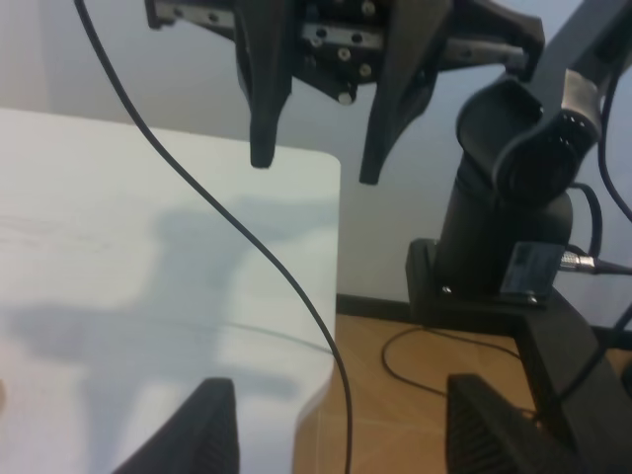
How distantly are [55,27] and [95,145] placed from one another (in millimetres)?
760

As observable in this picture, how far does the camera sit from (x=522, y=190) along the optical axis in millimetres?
530

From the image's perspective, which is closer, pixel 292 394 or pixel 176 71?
pixel 292 394

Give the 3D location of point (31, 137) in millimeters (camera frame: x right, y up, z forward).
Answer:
(-315, 107, 673)

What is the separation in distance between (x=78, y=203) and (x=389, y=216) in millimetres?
1061

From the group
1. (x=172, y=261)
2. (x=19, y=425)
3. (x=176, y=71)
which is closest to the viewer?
(x=19, y=425)

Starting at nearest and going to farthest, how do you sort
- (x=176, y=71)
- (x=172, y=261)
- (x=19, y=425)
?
(x=19, y=425)
(x=172, y=261)
(x=176, y=71)

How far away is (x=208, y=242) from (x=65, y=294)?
135 millimetres

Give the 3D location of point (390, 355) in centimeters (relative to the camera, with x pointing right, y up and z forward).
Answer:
(21.0, -33.9, 167.1)

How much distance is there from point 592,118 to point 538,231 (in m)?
0.122

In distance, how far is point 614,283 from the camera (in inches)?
65.19

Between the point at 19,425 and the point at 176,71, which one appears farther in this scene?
the point at 176,71

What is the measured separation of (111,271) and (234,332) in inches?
4.91

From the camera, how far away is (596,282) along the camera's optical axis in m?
1.654

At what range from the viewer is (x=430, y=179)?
1.480 meters

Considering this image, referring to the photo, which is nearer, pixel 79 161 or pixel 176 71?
pixel 79 161

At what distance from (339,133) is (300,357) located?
1.001 m

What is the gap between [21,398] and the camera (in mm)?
396

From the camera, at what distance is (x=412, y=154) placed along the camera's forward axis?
1438mm

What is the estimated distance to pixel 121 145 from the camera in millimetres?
688

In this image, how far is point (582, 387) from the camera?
0.508 metres

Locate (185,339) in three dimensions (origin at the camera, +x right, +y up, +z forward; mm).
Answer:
(-99, -80, 460)

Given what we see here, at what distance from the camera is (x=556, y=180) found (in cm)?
52.2
